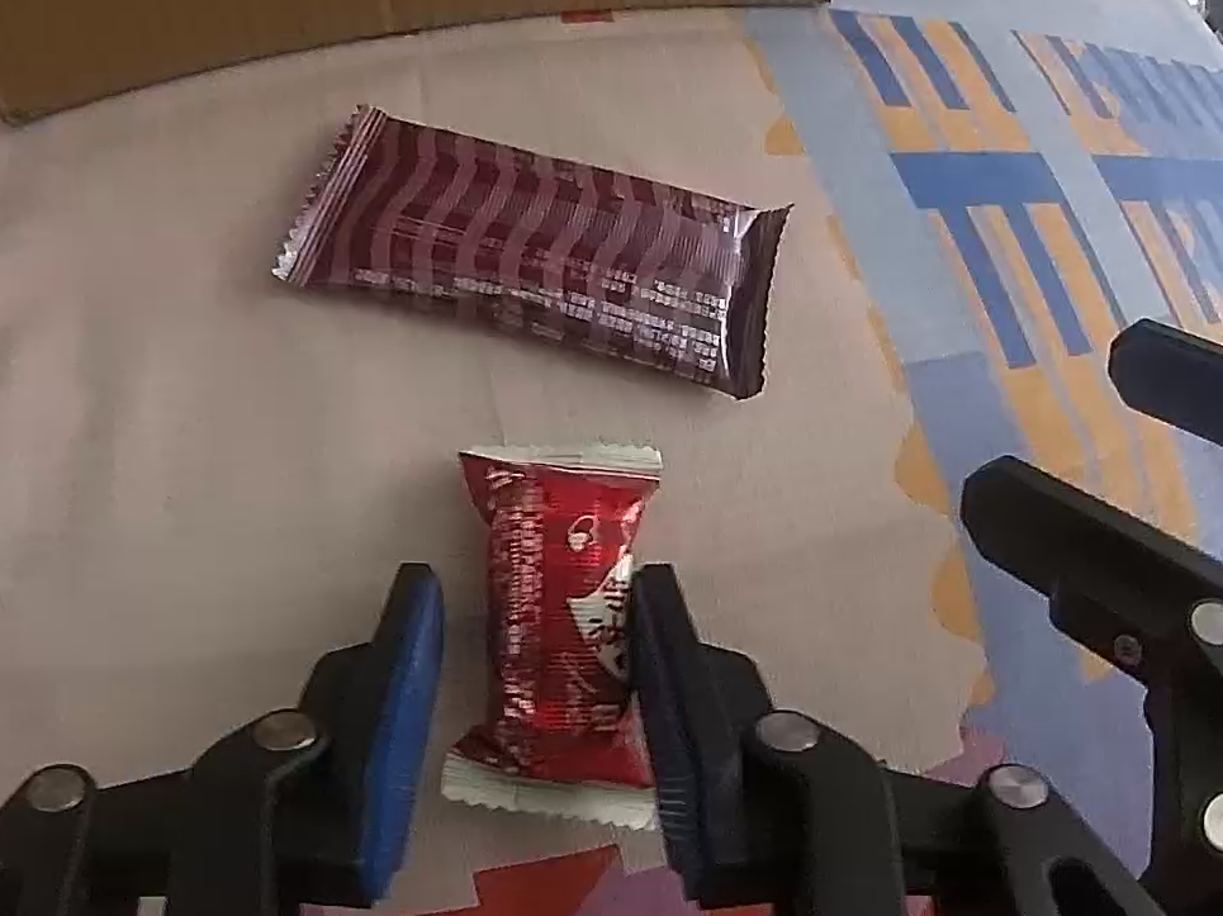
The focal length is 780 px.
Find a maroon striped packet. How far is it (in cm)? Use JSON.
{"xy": [630, 267], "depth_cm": 14.7}
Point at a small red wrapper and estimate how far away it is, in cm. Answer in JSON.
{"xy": [559, 513], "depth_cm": 11.6}
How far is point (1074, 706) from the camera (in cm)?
12.7
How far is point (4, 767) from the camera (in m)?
0.106
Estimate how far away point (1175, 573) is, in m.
0.072
